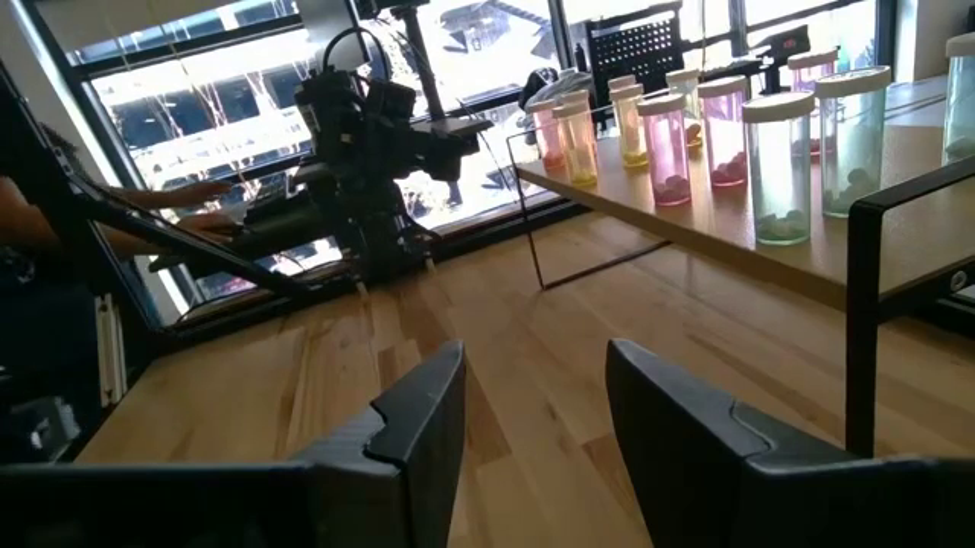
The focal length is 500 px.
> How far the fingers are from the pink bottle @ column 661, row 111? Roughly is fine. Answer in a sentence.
The distance from the fingertips to the pink bottle @ column 661, row 111 is 22 centimeters.
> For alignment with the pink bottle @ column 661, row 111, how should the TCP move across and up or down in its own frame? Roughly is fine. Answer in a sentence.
In gripper coordinates, pointing the fingers straight at the pink bottle @ column 661, row 111 calls for a shift of 8 centimeters right and 4 centimeters up.
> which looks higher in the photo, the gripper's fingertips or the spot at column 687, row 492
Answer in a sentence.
In the photo, the gripper's fingertips appear higher than the spot at column 687, row 492.
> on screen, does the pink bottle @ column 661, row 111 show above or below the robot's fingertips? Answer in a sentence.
The pink bottle @ column 661, row 111 appears above the robot's fingertips in the photo.
